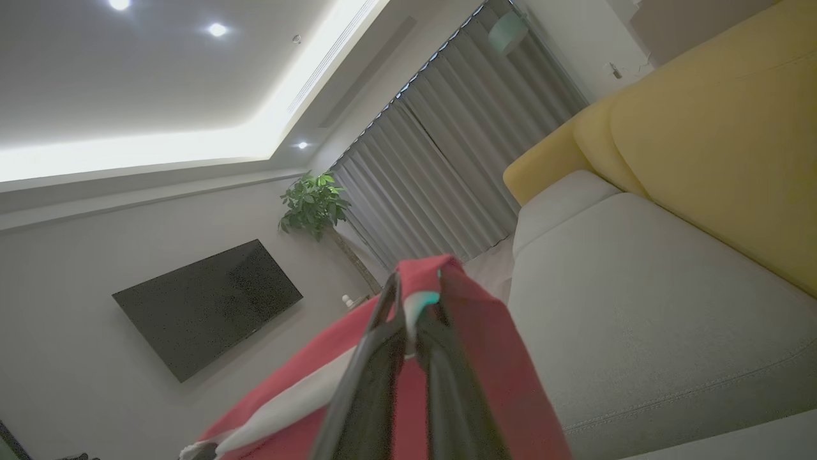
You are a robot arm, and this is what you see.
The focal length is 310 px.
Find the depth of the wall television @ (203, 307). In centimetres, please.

233.9 centimetres

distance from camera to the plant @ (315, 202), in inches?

133.9 inches

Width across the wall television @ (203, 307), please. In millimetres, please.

722 millimetres

